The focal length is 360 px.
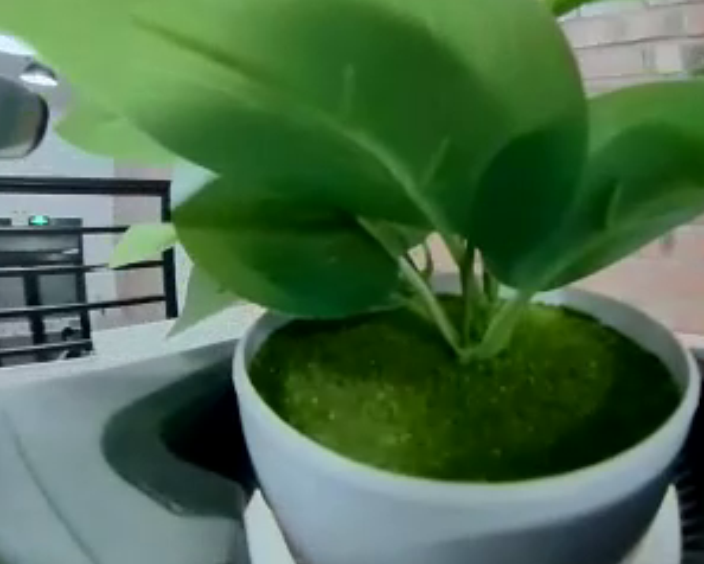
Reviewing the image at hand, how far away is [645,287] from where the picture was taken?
451 millimetres

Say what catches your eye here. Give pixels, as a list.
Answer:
- small white pot (458, 510)

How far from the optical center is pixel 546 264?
0.08 m

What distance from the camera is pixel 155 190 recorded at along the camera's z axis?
1784mm

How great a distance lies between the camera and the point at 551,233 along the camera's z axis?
0.07 m

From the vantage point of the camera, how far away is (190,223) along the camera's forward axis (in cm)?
8.7
